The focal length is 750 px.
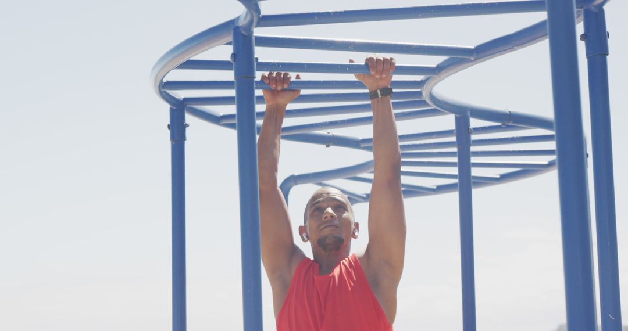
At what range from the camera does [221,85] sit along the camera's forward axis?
7.85 metres

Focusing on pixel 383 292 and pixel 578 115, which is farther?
pixel 383 292

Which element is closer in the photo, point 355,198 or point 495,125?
point 495,125

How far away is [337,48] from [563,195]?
2.96 m

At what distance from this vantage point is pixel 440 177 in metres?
12.7

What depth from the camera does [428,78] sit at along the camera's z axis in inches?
322

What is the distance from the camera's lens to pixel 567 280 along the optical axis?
167 inches

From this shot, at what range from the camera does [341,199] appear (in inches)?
241

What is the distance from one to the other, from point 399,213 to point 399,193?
0.16 metres

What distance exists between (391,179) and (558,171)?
1.70m

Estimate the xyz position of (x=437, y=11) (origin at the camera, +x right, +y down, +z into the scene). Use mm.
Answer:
(1039, -1298, 6297)

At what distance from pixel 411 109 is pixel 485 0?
2965 mm

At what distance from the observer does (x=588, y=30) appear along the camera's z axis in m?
6.40

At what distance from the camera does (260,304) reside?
554 cm

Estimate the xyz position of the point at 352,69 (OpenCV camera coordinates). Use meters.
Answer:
(0.36, -0.90, 7.04)

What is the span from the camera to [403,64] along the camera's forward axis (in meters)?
7.52

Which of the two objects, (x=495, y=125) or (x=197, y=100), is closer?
(x=197, y=100)

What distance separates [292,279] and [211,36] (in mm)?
2190

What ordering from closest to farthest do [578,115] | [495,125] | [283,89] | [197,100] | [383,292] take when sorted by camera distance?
[578,115] → [383,292] → [283,89] → [197,100] → [495,125]

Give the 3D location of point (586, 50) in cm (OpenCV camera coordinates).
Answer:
(233, -98, 641)

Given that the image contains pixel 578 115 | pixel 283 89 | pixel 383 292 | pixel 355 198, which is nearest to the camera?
pixel 578 115

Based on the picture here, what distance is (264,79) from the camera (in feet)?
22.1

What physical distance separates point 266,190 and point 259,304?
1.24m
